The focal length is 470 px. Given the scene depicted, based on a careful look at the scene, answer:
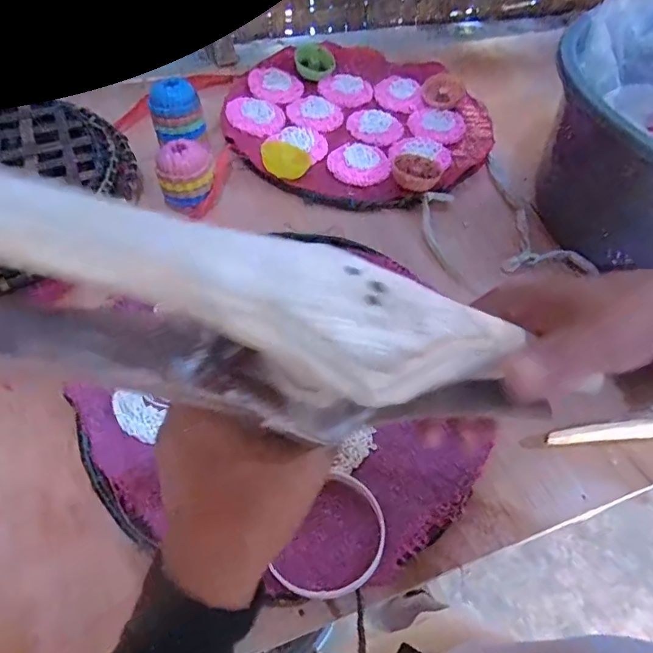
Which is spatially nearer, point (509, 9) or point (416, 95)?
point (416, 95)

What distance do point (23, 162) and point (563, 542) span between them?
1.385 meters

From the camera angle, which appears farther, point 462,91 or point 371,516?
point 462,91

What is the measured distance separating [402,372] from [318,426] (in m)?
0.041

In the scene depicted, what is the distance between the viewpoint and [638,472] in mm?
413

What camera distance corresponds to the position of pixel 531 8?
101.6 centimetres

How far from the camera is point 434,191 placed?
585 mm

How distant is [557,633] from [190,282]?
136.7cm

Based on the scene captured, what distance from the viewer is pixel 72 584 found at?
34.1cm

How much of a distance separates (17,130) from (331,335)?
1.930ft

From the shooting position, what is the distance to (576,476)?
0.408 meters

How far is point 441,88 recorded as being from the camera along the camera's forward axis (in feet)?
2.315

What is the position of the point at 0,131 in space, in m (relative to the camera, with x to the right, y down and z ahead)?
(-0.382, -0.229, 0.556)

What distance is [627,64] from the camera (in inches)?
23.40

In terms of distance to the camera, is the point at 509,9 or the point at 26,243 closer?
the point at 26,243

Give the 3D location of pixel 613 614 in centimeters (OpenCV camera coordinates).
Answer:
(68.5, 68.8, 113.5)

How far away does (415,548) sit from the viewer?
0.339 metres

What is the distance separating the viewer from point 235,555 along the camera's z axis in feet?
0.620

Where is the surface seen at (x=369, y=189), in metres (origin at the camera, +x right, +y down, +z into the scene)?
(0.053, -0.171, 0.589)

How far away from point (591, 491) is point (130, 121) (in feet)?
2.205

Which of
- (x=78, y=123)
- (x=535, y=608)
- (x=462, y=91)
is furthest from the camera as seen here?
(x=535, y=608)

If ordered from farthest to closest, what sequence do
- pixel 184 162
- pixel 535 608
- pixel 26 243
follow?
pixel 535 608 > pixel 184 162 > pixel 26 243

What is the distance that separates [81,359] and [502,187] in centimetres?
57.7
